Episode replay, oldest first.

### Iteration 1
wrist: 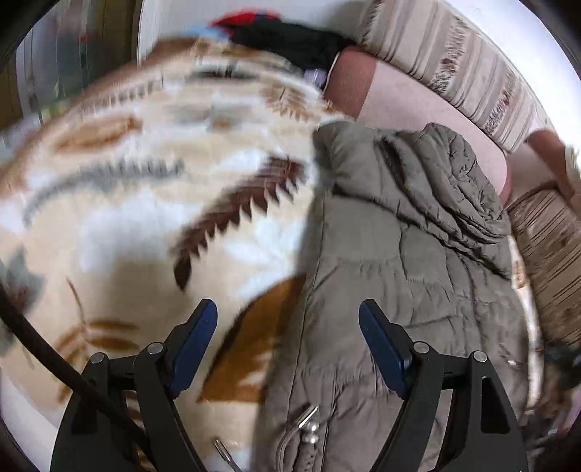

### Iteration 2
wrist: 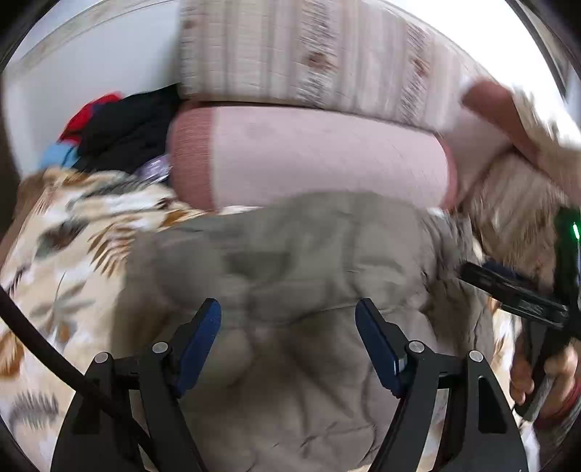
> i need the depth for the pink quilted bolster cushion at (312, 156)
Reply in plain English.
In this image, the depth of the pink quilted bolster cushion at (312, 156) is roughly 42.2cm.
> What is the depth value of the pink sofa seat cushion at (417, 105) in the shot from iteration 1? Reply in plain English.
The pink sofa seat cushion at (417, 105) in the shot from iteration 1 appears at a camera distance of 45.6cm.
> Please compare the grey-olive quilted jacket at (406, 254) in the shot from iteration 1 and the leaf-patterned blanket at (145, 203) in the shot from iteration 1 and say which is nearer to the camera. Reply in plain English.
Looking at the grey-olive quilted jacket at (406, 254) in the shot from iteration 1 and the leaf-patterned blanket at (145, 203) in the shot from iteration 1, the camera sits closer to the leaf-patterned blanket.
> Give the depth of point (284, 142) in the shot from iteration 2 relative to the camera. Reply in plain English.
The picture puts point (284, 142) in the shot from iteration 2 at a depth of 40.4cm.
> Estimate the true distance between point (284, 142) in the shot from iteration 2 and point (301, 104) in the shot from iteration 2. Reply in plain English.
As the crow flies, point (284, 142) in the shot from iteration 2 to point (301, 104) in the shot from iteration 2 is 10.1cm.
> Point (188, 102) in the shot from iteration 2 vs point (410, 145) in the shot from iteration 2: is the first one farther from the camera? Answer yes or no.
No
